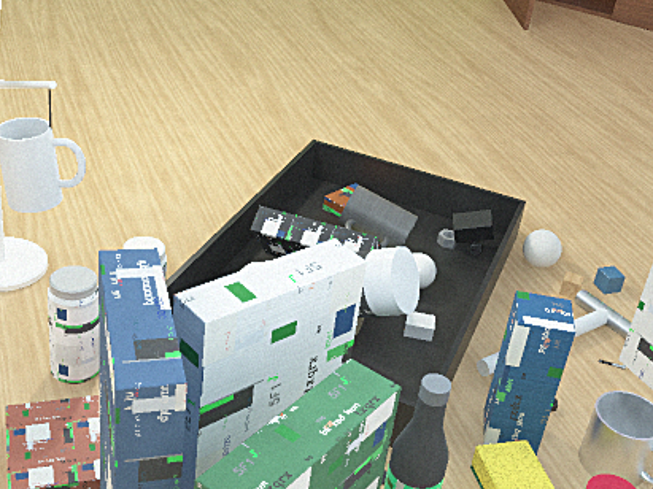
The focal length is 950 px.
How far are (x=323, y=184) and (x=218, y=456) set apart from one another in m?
0.81

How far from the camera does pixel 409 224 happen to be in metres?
1.46

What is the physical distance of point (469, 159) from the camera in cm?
190.2

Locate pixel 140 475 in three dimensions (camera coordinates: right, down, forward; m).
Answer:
(-0.154, 0.192, 0.799)

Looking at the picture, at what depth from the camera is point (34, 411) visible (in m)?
1.13

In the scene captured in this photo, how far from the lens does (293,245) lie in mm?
1371

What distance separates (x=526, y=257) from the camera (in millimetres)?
1569

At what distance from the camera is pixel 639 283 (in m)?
1.58

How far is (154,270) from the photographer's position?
2.890ft

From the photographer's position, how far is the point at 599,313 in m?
1.44

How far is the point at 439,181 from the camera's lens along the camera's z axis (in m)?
1.66

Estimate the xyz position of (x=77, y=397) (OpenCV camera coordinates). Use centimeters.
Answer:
(-29.9, 18.4, 116.1)

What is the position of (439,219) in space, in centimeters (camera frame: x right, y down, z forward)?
(20.0, -4.4, 167.5)
